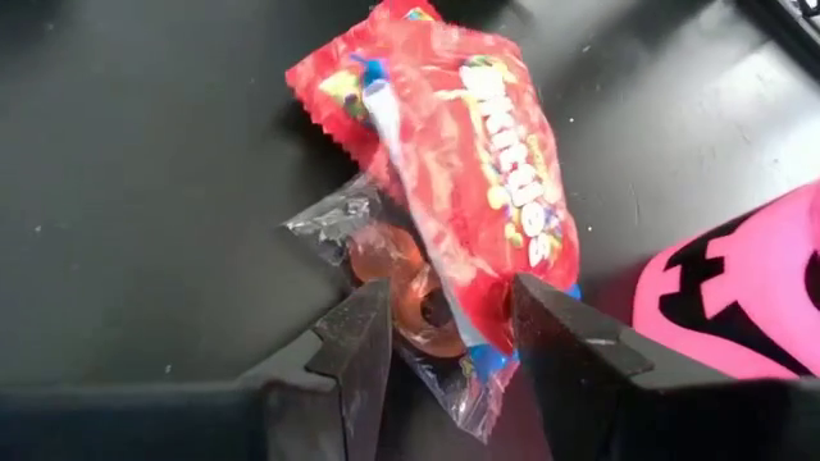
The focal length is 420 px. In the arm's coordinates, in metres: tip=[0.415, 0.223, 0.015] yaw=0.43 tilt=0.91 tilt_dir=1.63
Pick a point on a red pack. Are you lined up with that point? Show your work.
Red pack: at (474, 167)
Where the gripper would land if lowered vertically: (449, 298)
Gap right in the picture ~ -0.001 m
Gap up in the picture ~ 0.030 m
Picture right, in the arm's axes = (cos(yaw), sin(yaw)) = (cos(0.43), sin(0.43)) = (0.909, 0.417)
Picture up, in the arm's axes = (-sin(yaw), cos(yaw)) = (-0.417, 0.909)
Move = gap right * picture right + gap up * picture up = -0.001 * (0.909, 0.417) + 0.030 * (-0.417, 0.909) = (-0.013, 0.027) m
New position = tip + move = (0.415, 0.223) + (-0.013, 0.027) = (0.402, 0.250) m
Distance to move = sqrt((-0.013)**2 + 0.027**2) = 0.030 m
Lined up (within 0.02 m)? 0.030 >= 0.02, so no
